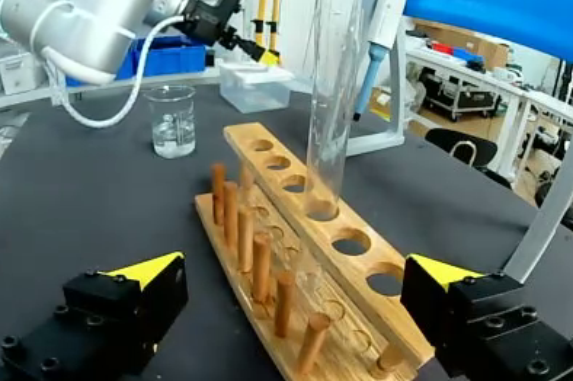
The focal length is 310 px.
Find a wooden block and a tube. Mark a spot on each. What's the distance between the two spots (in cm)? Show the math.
Wooden block: pixel (327, 231), depth ≈ 16.3 cm
Tube: pixel (341, 50), depth ≈ 13.5 cm
Gap in the image plane ≈ 9.1 cm
Depth gap = 16.3 − 13.5 = 2.8 cm
Straight-line distance = √(gap in the image plane² + depth gap²) = √(9.1² + 2.8²) = 9.5 cm
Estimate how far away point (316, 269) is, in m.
0.217
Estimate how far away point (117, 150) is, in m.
0.385
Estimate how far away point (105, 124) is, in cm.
41.3
